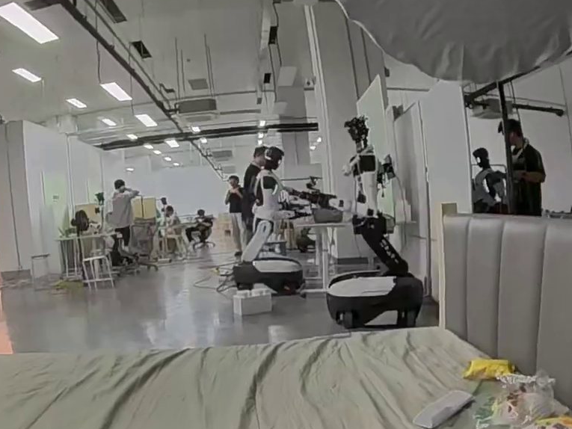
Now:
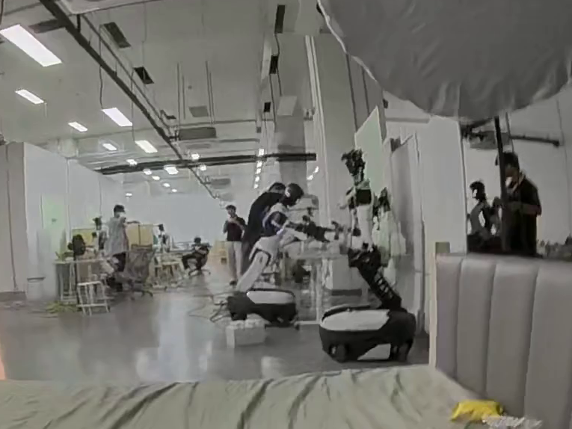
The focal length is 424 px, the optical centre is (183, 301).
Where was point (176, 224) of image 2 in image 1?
[179, 197]
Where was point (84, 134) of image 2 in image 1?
[83, 110]
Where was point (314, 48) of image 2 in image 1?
[313, 19]
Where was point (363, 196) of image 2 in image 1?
[367, 162]
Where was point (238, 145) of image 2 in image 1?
[239, 116]
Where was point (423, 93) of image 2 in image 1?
[426, 57]
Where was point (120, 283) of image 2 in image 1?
[125, 257]
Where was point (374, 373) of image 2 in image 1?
[385, 334]
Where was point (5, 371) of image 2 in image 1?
[13, 348]
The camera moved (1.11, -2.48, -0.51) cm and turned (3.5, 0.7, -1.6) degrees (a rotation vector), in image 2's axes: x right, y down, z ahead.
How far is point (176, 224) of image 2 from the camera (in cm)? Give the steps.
Same point in image 1: (179, 197)
Lens distortion: small
Without the rotation = (179, 197) rotated by (-3.5, -0.7, 1.6) degrees = (176, 224)
Disparity in x = 176 - 176 = 0 px, too small to triangulate
Estimated depth ≈ 753.6 cm
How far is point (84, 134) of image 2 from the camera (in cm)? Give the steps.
Same point in image 1: (83, 110)
Lens distortion: too large to triangulate
Estimated depth ≈ 772.8 cm
